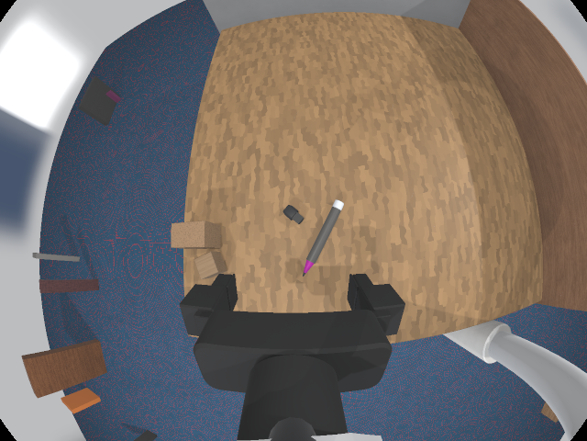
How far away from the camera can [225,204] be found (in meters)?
0.406

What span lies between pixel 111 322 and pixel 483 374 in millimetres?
3232

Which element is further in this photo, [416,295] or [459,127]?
[459,127]

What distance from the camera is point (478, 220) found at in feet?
1.078

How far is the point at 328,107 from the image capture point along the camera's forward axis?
0.408 metres

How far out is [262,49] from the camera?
0.468 m

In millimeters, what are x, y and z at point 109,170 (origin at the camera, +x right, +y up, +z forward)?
(-1914, 520, 1690)

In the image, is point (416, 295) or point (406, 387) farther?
point (406, 387)

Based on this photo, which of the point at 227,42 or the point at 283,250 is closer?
the point at 283,250

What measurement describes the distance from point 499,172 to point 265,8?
785 millimetres

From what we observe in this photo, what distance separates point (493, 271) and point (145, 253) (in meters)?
1.959

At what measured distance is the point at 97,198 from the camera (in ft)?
5.461

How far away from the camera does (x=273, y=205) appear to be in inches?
15.40

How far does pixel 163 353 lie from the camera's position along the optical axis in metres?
1.311

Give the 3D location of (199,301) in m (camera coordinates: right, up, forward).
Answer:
(-0.059, -0.051, 0.123)

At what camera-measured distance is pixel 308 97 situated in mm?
419

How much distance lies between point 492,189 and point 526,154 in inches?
8.10
